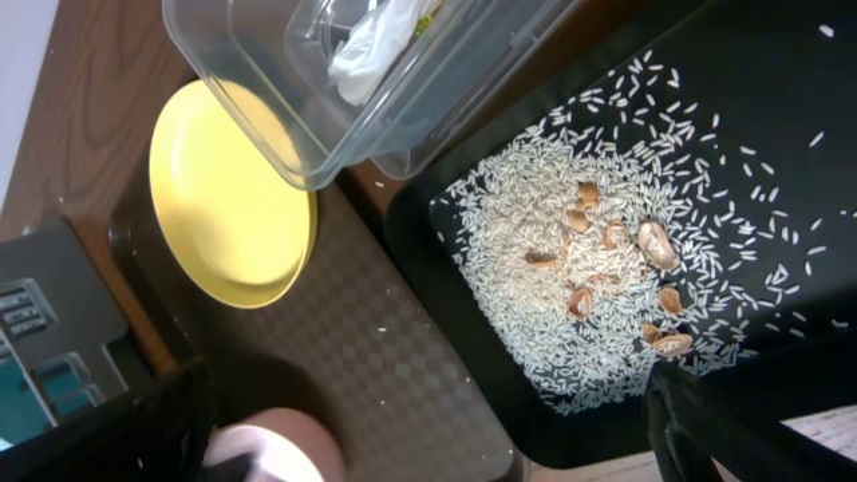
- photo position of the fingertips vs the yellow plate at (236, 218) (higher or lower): lower
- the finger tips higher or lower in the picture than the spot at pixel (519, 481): higher
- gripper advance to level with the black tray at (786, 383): 9.1cm
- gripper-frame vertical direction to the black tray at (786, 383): down
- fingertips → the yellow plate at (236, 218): 32.6cm
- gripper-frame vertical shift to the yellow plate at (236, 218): down by 6.8cm
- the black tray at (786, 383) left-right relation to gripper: right
